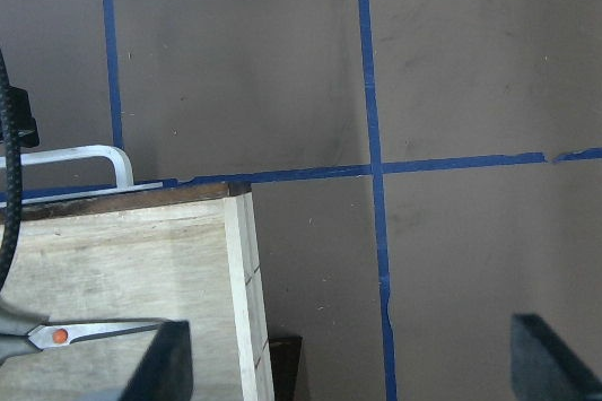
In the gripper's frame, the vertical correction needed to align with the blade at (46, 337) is 4.4 in down.
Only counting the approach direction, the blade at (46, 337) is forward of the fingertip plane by 8.4 in.
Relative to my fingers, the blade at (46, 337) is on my left.
